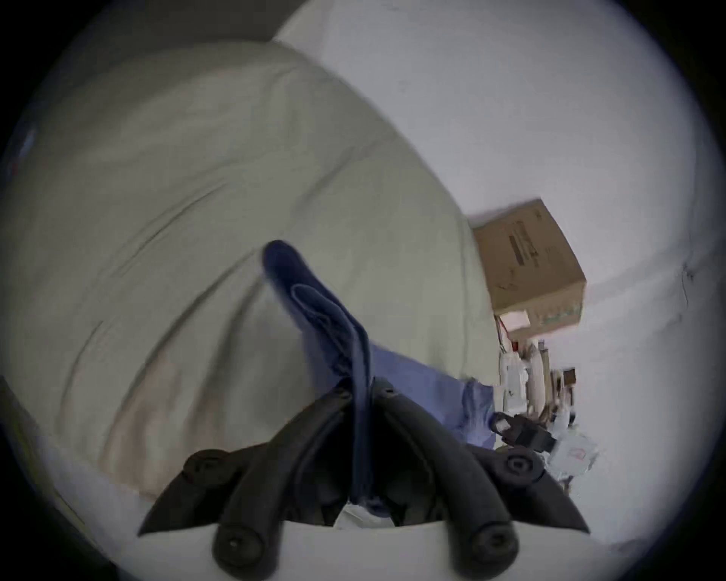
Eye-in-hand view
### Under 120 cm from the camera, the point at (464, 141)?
Yes

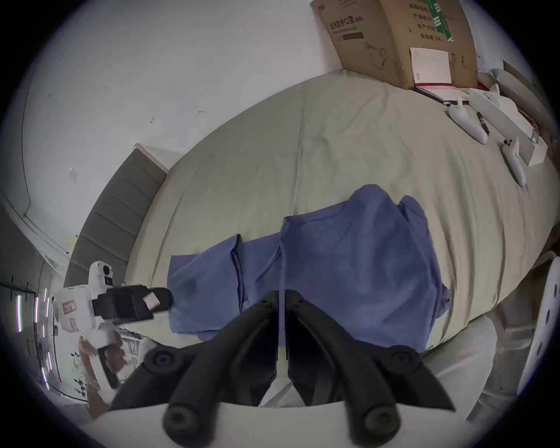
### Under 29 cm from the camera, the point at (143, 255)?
No

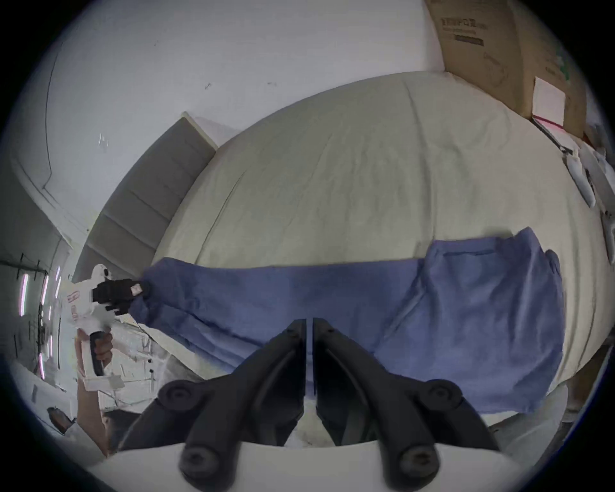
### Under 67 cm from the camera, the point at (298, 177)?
Yes

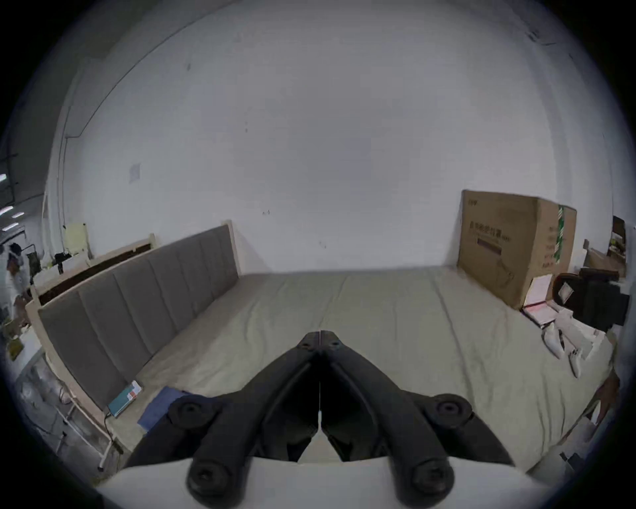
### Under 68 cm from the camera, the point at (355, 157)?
No

